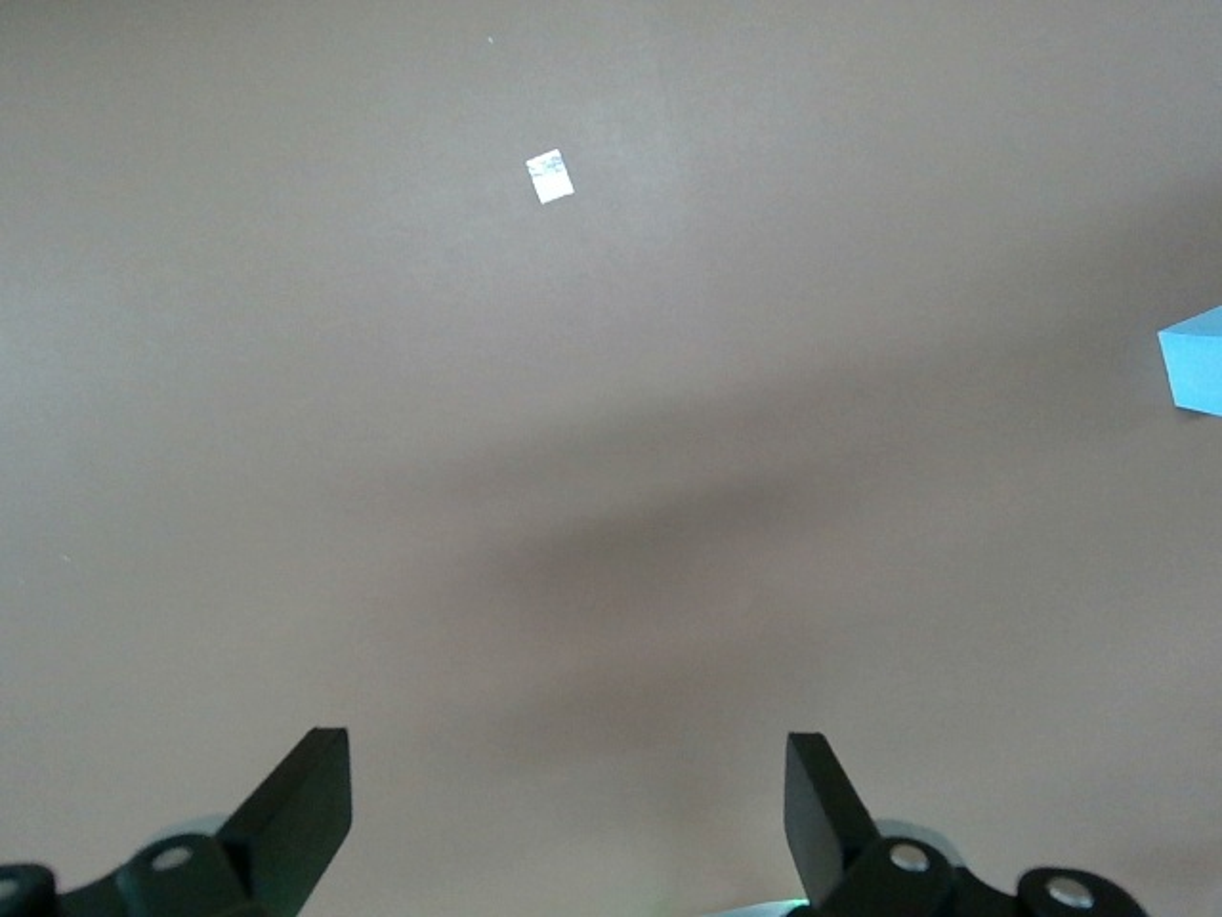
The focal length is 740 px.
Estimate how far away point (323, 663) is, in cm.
59.4
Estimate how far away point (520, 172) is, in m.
0.502
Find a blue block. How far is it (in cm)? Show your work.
Position in the image: (1190, 342)
Edge pixels: (1190, 319), (1190, 407)
Size in pixels = 407 − 319 = 88 px
Actual size ≈ 6.3 cm
Distance = focal length × actual size ÷ size in pixels = 740 × 6.3 ÷ 88 = 53.0 cm
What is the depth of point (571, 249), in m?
0.515
